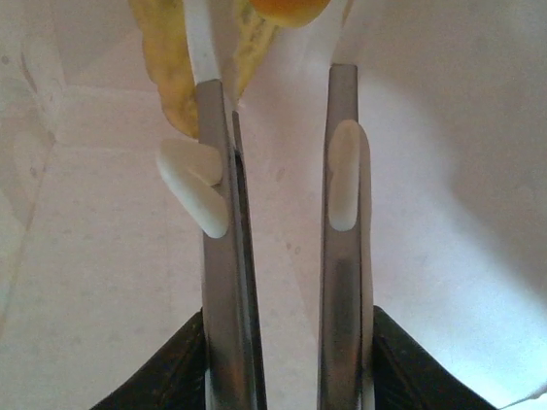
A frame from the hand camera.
Operator: Point (279,13) — depth?
A) 4.7 inches
B) 3.3 inches
Robot: A
Operator: Give me the range from the camera to point (467,343).
A) 6.2 inches
B) 1.7 inches
C) 3.2 inches
Robot: A
Operator: Depth of point (223,265) from the viewer?
A) 0.4 inches
B) 0.8 inches
C) 1.6 inches
D) 3.2 inches
Robot: D
Operator: camera to point (236,195) distance pls
A) 2.2 inches
B) 0.9 inches
C) 1.4 inches
D) 3.4 inches
Robot: D
Operator: Work out how far point (415,86) is from the camera's viewpoint.
A) 1.5 inches
B) 11.4 inches
C) 5.7 inches
D) 2.9 inches
Robot: C
